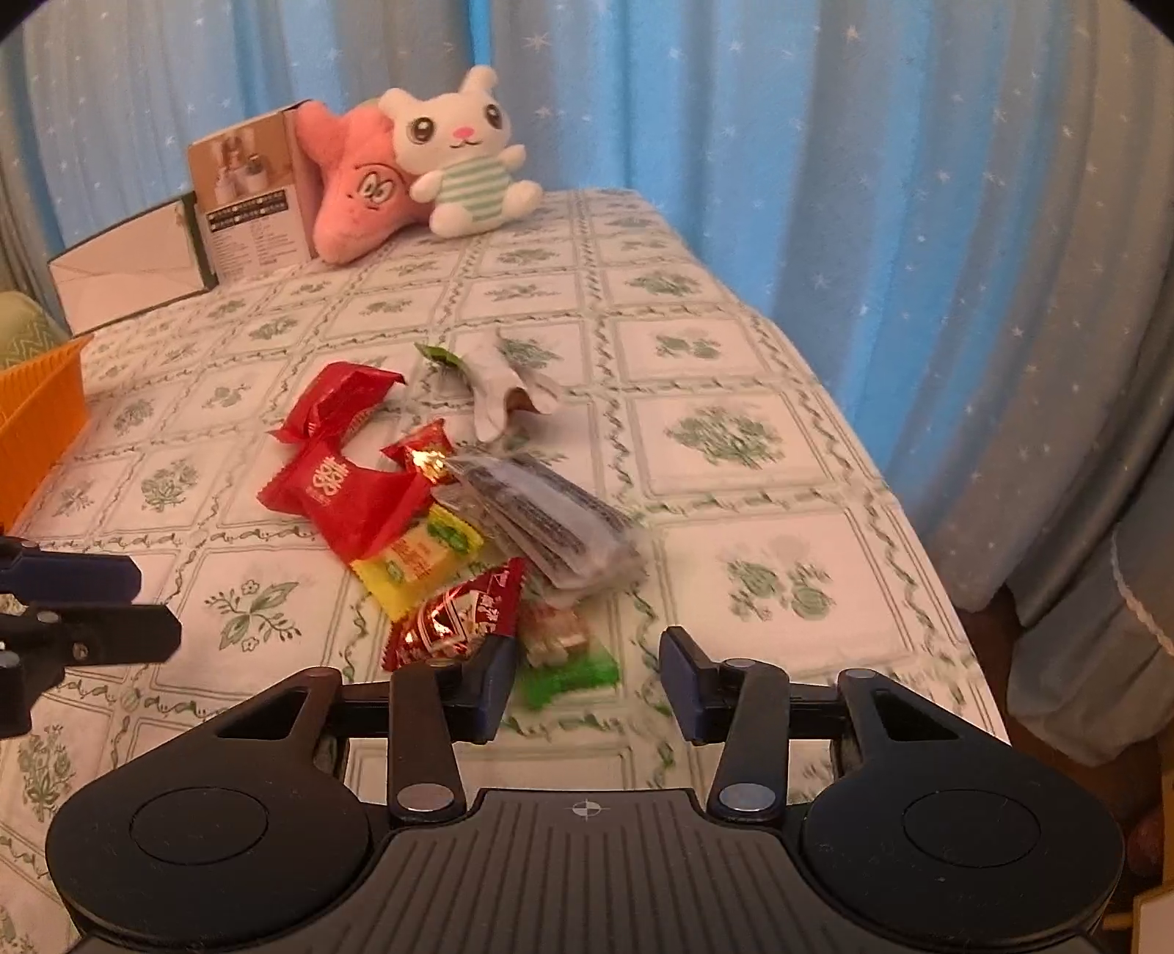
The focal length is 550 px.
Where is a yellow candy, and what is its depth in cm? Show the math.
Position in the image: (419, 558)
Opposite edges: (371, 594), (465, 522)
Apparent span = √((465 − 371)² + (594 − 522)²) = 118 px
Actual span ≈ 4.5 cm
Distance from the camera = focal length × actual span / apparent span = 550 × 4.5 / 118 = 21.0 cm
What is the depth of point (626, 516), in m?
0.219
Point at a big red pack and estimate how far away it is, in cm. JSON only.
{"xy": [345, 503], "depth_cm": 20.2}
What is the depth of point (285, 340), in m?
0.357
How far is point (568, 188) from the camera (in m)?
0.653
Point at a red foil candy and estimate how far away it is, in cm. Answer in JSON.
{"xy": [459, 617], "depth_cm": 16.2}
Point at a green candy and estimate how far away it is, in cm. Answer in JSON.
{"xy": [569, 665], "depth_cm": 16.7}
